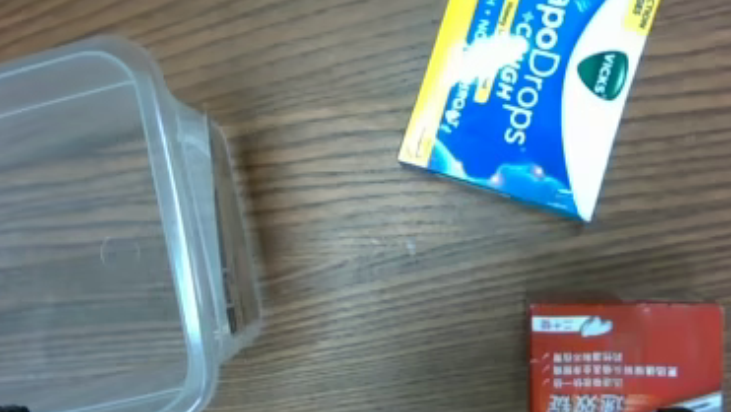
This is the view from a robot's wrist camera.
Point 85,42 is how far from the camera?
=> The camera is 210 millimeters from point 85,42.
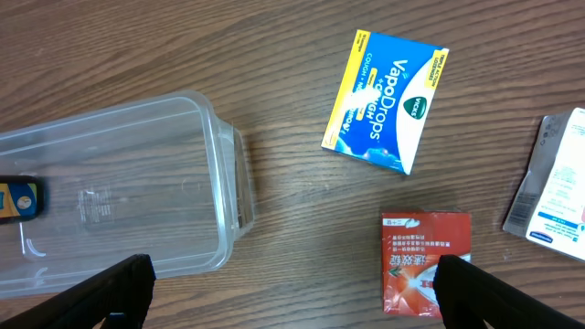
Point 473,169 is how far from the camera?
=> The camera is 270 millimeters from point 473,169.
